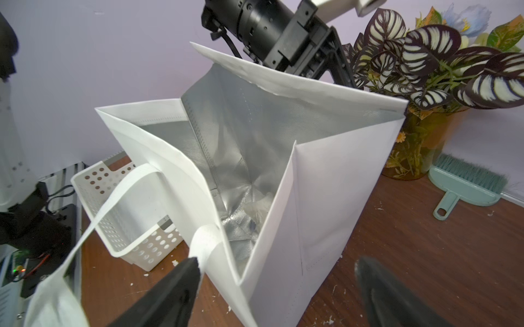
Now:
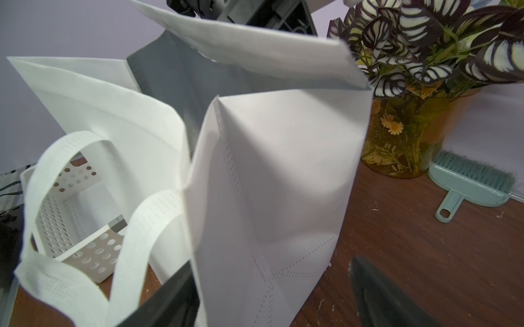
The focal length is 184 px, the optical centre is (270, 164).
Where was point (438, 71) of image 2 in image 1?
[434, 96]
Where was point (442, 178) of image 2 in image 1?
[440, 180]
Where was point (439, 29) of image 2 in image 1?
[436, 63]
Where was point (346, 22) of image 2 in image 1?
[356, 47]
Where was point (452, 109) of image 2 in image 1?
[450, 121]
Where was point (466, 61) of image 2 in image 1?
[458, 88]
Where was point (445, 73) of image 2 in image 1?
[440, 99]
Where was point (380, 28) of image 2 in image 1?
[386, 59]
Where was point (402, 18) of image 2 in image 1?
[404, 53]
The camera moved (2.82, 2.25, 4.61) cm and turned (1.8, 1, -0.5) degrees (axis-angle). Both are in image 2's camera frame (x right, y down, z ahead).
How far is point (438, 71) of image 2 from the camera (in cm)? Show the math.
Match in image 1: (434, 96)
Lens distortion: small, but non-square pixels can throw off triangulation
Depth: about 20.6 cm
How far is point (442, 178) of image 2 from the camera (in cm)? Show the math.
Match in image 1: (440, 180)
Lens distortion: small
Without the rotation = (440, 180) rotated by (-1.8, -1, 0.5) degrees = (435, 187)
Disparity in y = 187 - 178 = 9 px, too small to triangulate
Depth: about 36.3 cm
